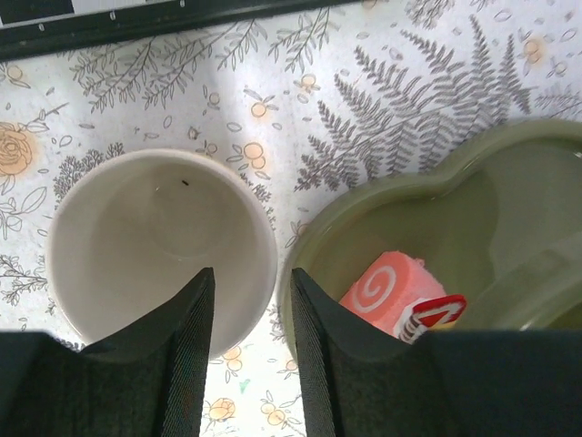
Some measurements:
What's the depth of the spot at pixel (459,269) in this frame?
27 cm
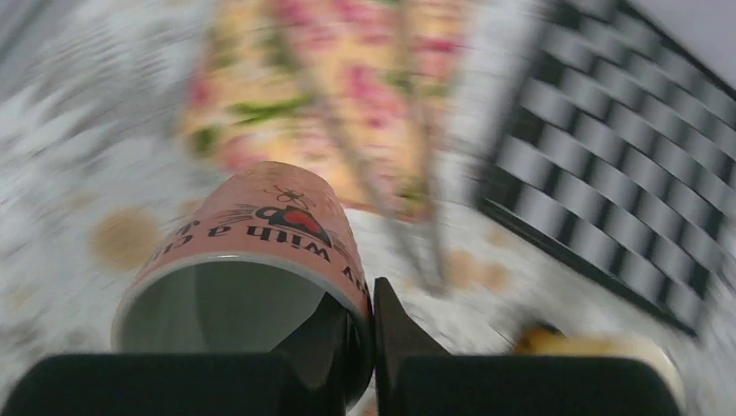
What's the depth of the spot at pixel (346,266) in this frame?
12 cm
